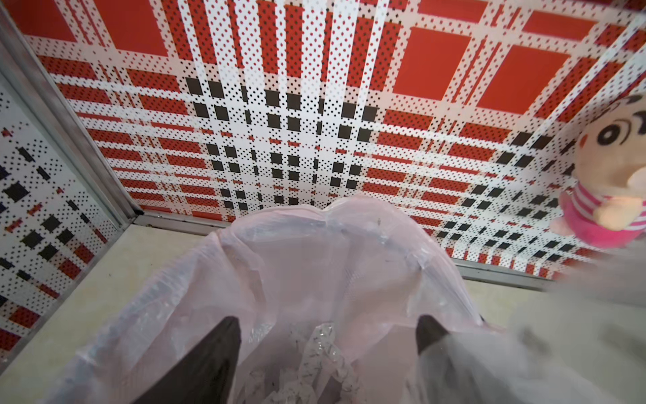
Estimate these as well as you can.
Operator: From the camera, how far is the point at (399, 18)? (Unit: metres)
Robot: 0.246 metres
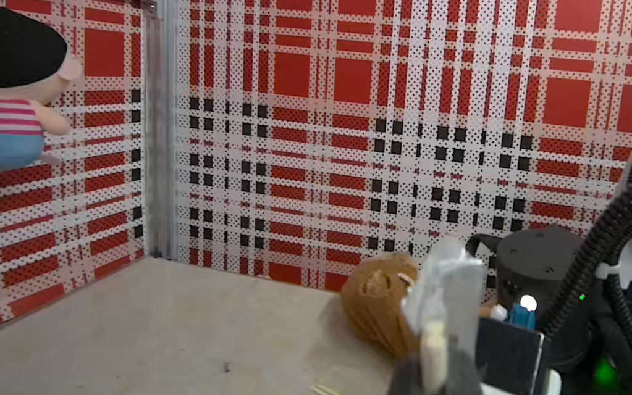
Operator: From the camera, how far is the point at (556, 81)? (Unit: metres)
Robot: 0.570 metres
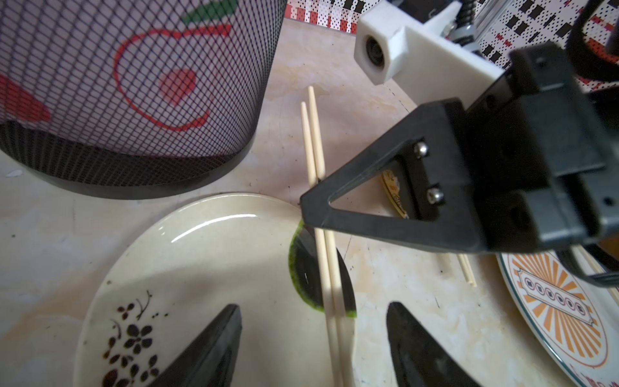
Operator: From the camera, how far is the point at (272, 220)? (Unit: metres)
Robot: 0.177 metres
